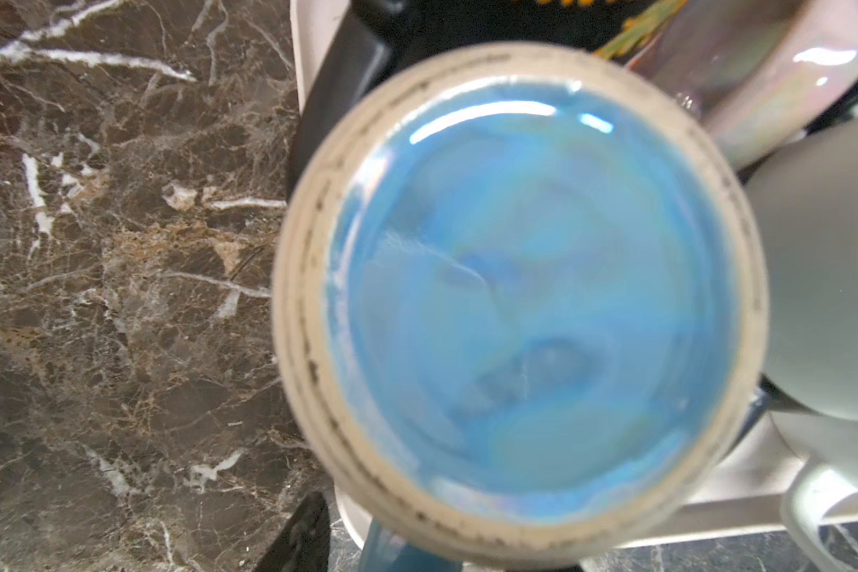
The left-right offset of the handle at (820, 488) with respect to the end effector is 7 inches to the right.
The handle at (820, 488) sits 6 inches from the camera.
